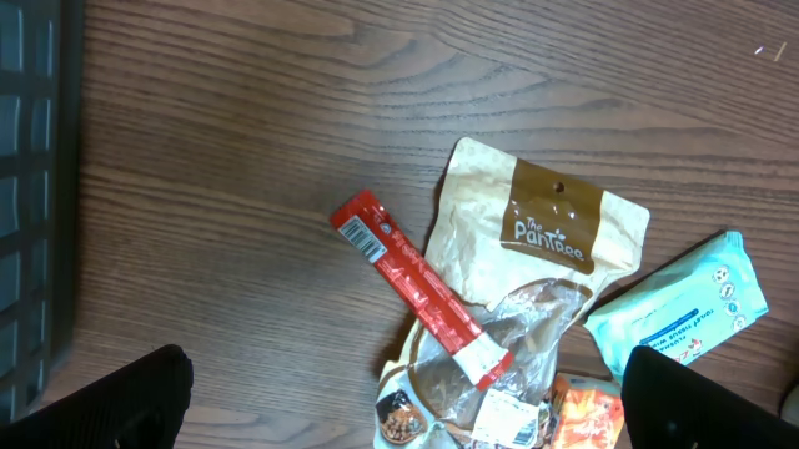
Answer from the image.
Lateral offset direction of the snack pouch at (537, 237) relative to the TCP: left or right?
The answer is right.
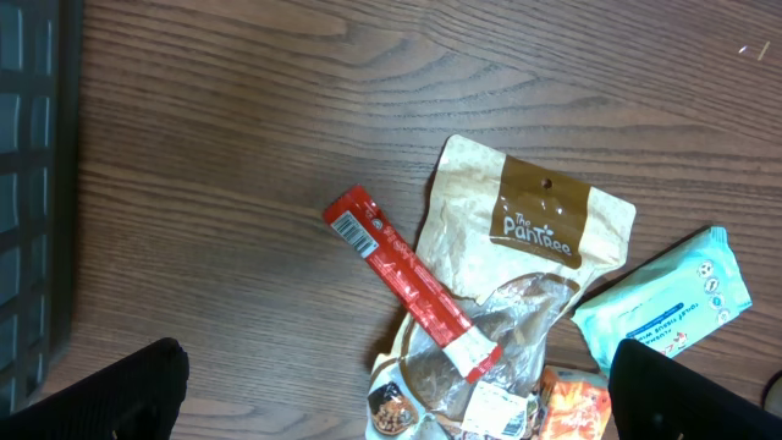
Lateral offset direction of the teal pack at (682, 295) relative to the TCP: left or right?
The answer is right.
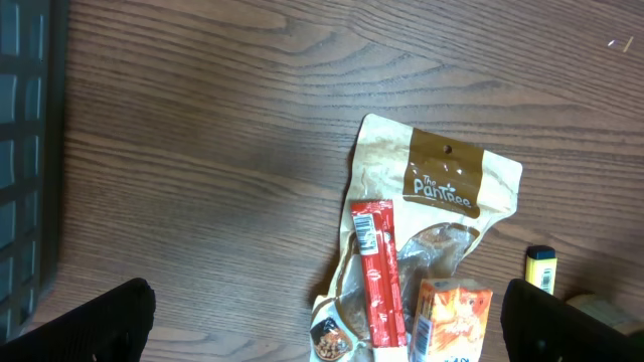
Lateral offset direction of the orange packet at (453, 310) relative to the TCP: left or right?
The answer is right.
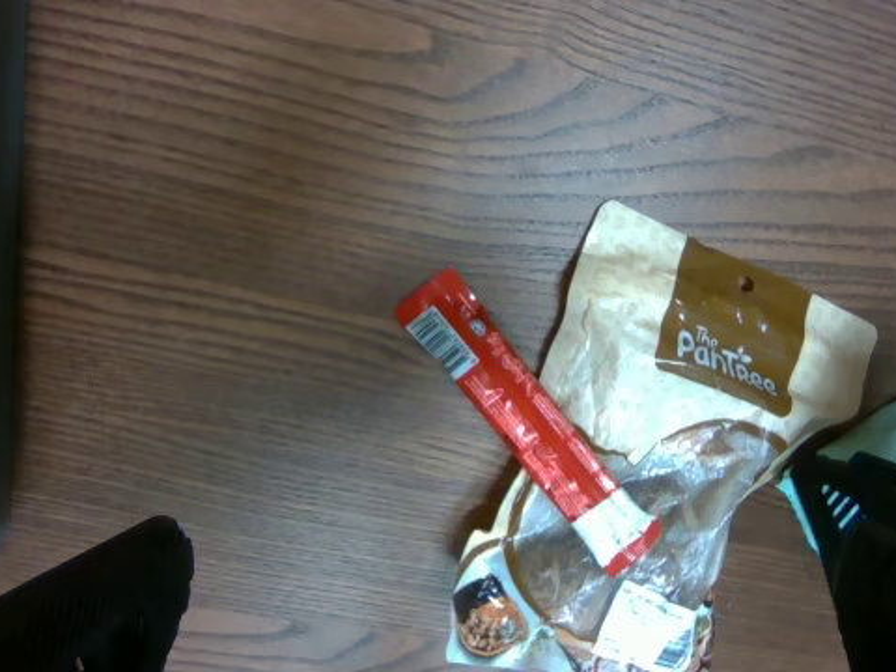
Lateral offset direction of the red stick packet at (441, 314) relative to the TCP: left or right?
The answer is left.
